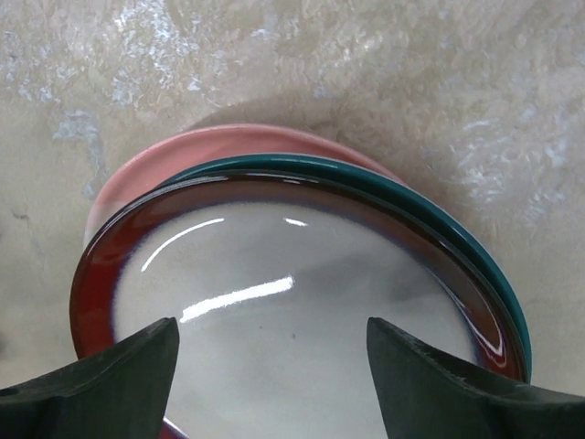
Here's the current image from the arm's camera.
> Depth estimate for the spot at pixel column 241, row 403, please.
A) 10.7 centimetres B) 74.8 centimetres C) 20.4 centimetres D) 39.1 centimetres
C
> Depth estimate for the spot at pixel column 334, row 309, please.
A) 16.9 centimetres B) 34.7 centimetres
A
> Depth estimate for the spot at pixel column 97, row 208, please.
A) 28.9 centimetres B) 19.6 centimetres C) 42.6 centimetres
B
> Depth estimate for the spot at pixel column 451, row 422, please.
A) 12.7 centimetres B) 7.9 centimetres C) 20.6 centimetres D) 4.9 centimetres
B
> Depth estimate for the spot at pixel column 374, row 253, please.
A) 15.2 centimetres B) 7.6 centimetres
A
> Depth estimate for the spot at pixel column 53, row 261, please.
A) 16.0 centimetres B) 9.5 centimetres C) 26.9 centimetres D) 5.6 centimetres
C
